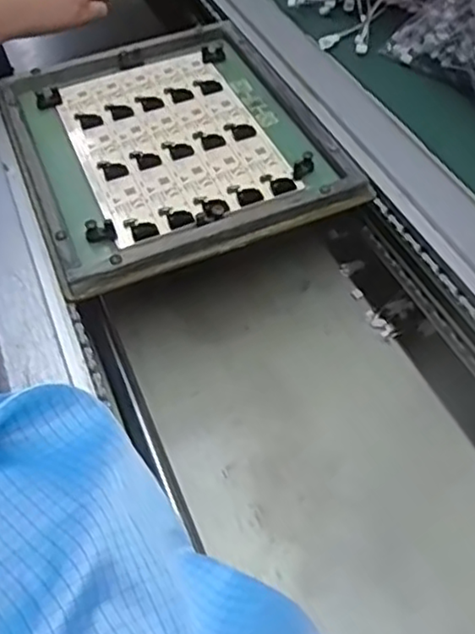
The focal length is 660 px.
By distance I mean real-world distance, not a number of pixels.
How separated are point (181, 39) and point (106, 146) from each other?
0.460ft

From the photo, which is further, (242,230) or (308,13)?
(308,13)

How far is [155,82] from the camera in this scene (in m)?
0.531

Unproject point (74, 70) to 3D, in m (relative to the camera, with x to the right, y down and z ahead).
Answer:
(-0.133, -0.203, 0.545)

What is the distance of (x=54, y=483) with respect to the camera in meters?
0.266

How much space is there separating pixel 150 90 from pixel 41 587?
403mm

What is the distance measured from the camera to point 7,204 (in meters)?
0.434

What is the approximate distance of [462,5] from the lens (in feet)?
1.546

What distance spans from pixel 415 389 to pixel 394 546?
11.6 centimetres

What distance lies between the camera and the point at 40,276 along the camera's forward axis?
1.299 feet

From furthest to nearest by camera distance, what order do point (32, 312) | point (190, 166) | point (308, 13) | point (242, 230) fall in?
point (308, 13) > point (190, 166) > point (242, 230) > point (32, 312)

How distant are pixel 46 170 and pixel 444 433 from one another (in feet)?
1.066

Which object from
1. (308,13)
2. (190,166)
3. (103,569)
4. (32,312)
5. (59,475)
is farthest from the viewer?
(308,13)

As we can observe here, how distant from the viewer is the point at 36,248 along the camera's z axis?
0.408 metres

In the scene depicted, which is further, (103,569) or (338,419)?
(338,419)

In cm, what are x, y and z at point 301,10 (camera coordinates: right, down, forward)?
(5.6, -26.9, 57.7)

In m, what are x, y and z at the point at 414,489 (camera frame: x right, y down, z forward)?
(0.111, 0.107, 0.415)

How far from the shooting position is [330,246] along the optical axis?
0.540 meters

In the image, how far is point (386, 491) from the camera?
0.418 meters

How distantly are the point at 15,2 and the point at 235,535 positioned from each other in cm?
42.6

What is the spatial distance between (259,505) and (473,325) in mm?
169

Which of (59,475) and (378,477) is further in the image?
(378,477)

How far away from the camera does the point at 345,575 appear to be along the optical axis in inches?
15.25
